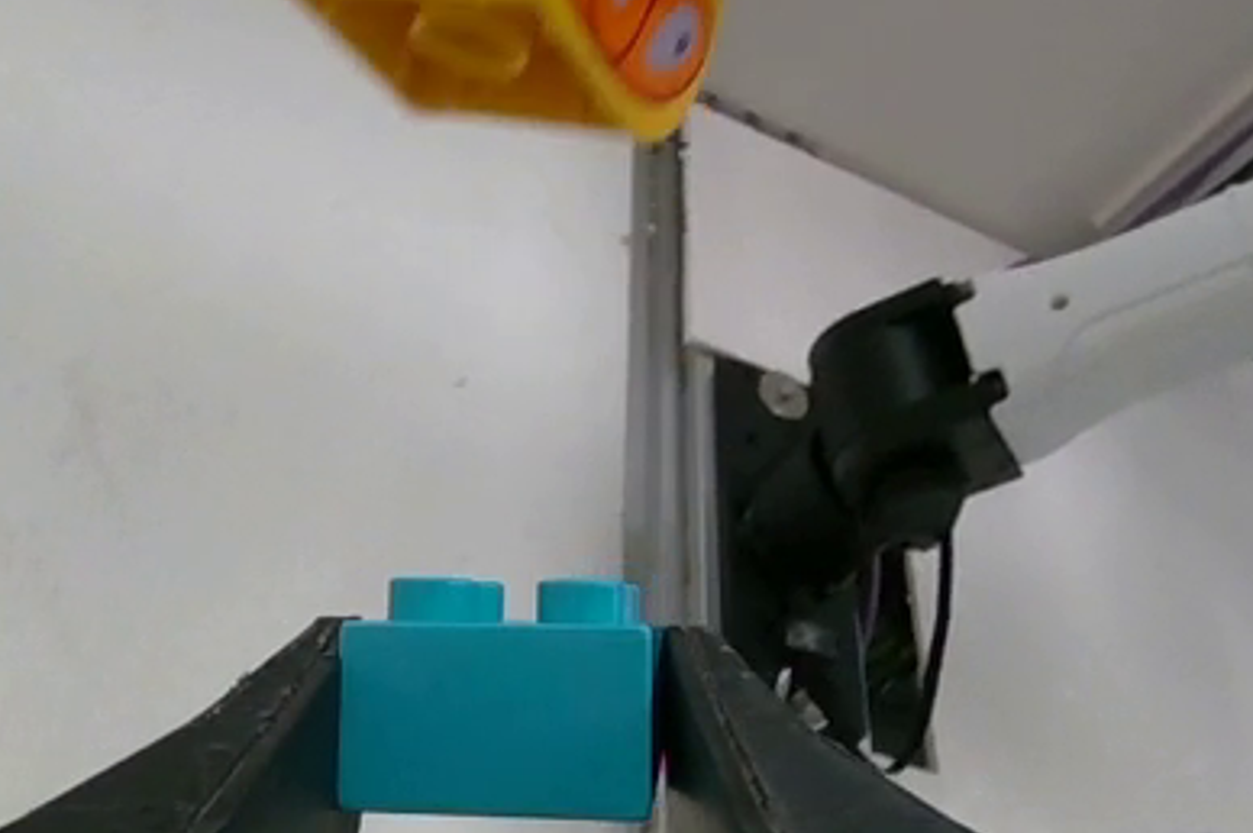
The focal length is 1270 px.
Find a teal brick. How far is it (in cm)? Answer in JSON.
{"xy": [492, 721], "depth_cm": 12.8}
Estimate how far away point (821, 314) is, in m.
0.714
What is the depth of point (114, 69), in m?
0.563
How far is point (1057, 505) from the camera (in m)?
0.737
